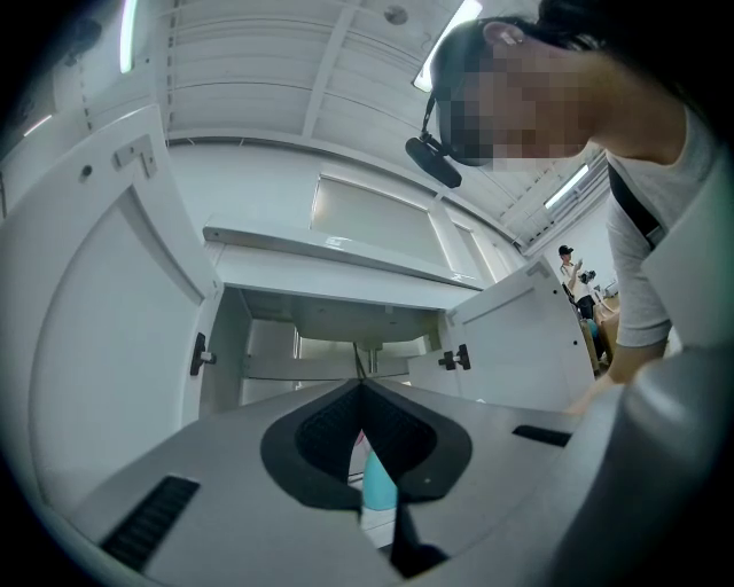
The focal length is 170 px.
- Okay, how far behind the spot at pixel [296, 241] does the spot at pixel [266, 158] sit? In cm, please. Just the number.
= 100.1
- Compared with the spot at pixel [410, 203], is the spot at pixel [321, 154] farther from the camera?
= No
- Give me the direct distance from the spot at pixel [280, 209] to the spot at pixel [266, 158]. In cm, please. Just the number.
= 92.1
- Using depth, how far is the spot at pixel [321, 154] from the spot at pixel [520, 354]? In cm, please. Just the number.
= 251.0
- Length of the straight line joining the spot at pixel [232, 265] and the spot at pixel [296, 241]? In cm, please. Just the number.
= 13.6
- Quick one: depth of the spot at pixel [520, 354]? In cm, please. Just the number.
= 27.2
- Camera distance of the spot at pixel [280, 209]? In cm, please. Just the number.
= 105.1
